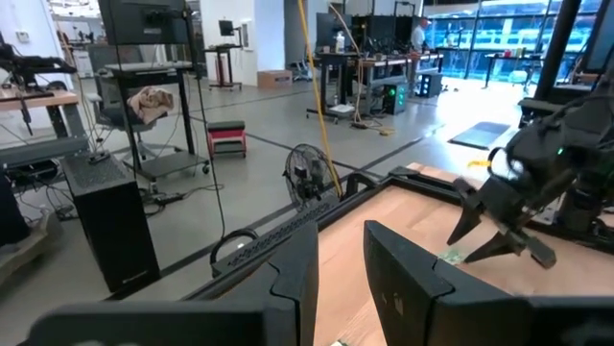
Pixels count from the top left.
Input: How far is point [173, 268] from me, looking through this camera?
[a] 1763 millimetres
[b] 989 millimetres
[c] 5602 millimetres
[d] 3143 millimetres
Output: a
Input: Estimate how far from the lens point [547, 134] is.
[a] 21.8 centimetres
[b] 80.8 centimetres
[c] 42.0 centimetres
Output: c
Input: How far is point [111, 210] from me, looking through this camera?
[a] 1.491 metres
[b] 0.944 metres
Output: a
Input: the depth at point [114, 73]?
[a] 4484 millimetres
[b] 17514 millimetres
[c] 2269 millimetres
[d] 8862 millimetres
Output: c
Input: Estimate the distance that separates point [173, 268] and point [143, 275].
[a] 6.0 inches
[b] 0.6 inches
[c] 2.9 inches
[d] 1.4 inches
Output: a
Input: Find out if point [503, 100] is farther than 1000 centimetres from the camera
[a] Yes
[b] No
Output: b
